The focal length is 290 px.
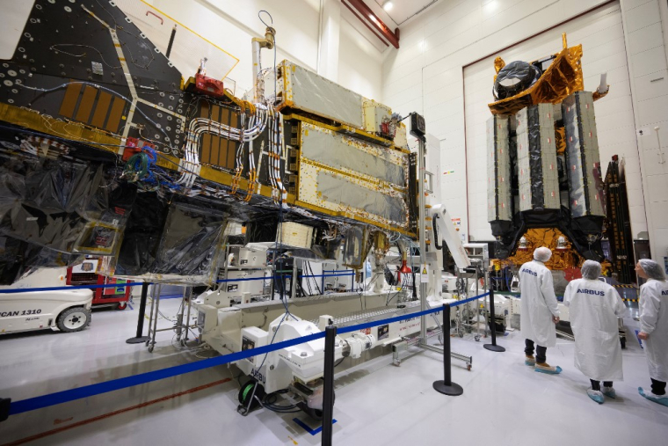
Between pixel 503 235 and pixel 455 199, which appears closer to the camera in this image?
pixel 503 235

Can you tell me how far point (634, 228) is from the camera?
6.16 meters

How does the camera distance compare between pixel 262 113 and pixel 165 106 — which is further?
pixel 262 113

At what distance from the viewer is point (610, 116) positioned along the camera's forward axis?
268 inches

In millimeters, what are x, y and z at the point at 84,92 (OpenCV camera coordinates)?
(-1715, -895, 1980)

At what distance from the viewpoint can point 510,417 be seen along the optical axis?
2.71 m

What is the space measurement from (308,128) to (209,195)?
1273mm

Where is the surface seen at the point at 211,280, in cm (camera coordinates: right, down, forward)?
(-144, 67, 338)

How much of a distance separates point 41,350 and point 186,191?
11.7ft

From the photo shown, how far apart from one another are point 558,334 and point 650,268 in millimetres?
2744

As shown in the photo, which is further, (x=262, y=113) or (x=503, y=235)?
(x=503, y=235)

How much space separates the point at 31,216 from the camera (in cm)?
240

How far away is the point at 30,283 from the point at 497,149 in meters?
8.96

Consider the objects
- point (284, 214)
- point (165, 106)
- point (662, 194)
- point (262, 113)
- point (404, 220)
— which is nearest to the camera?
point (165, 106)

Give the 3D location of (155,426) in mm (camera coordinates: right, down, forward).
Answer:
(-1504, 1707, 2420)

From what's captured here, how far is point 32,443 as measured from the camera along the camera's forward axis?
2.17 m

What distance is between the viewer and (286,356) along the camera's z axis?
2605 mm

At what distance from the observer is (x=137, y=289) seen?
7.98m

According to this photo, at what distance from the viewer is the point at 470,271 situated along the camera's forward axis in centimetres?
548

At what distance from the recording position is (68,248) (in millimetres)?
2705

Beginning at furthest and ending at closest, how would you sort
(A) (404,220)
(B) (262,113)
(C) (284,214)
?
(A) (404,220) → (C) (284,214) → (B) (262,113)

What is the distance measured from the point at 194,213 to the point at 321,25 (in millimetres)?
9488

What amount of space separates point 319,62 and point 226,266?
306 inches
